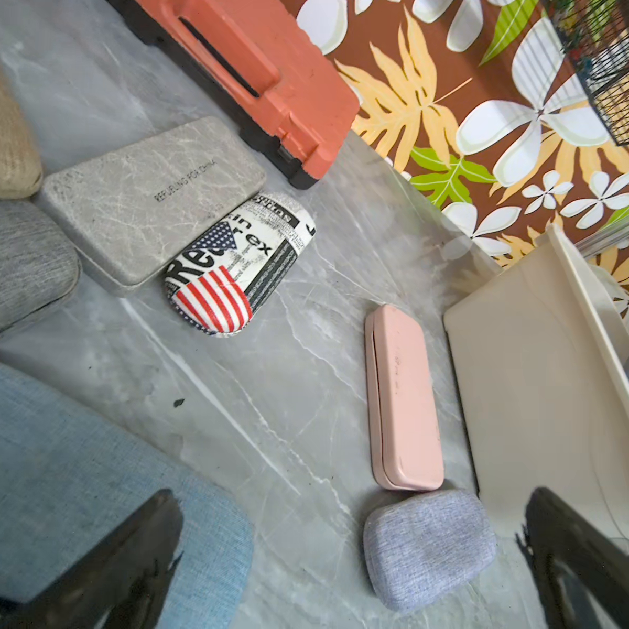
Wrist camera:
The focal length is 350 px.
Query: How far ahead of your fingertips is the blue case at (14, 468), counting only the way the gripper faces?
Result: About 2.9 cm.
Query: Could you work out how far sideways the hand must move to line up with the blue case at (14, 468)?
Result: 12.4 cm to the left.
